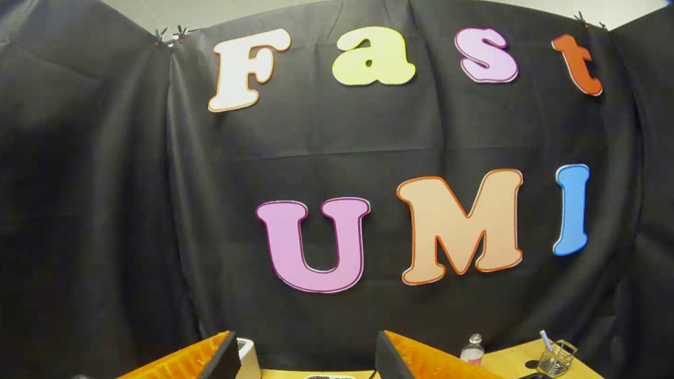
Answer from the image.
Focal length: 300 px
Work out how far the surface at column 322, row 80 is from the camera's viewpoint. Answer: Somewhere near 80.2 centimeters.
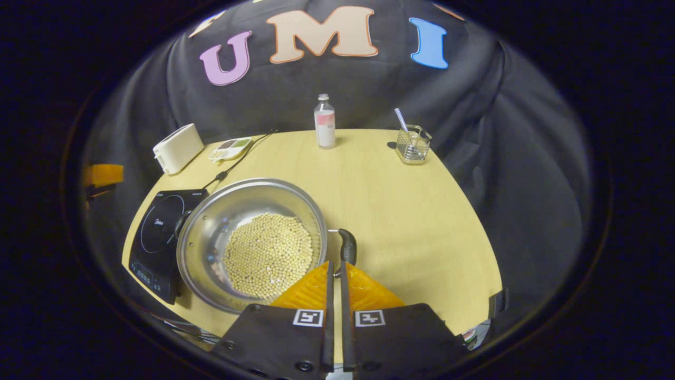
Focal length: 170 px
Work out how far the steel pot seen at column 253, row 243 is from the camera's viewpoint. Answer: Somewhere near 28.7 centimeters.
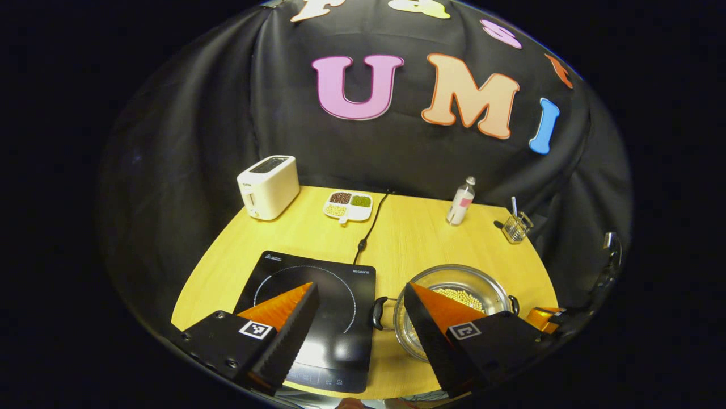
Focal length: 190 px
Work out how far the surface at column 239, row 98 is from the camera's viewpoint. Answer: Somewhere near 47.8 centimeters.
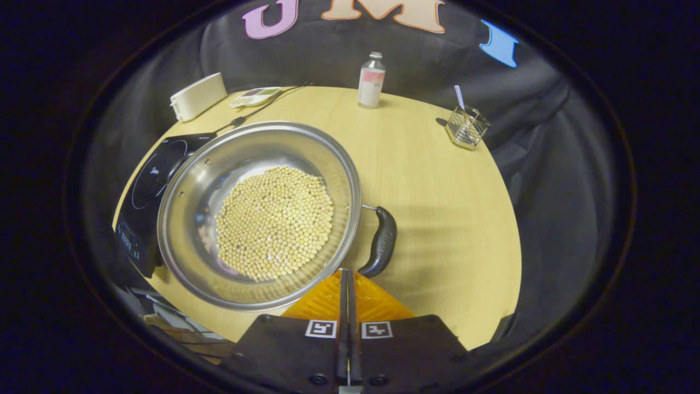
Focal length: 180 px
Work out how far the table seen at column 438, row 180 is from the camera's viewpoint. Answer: Somewhere near 29.9 centimeters.
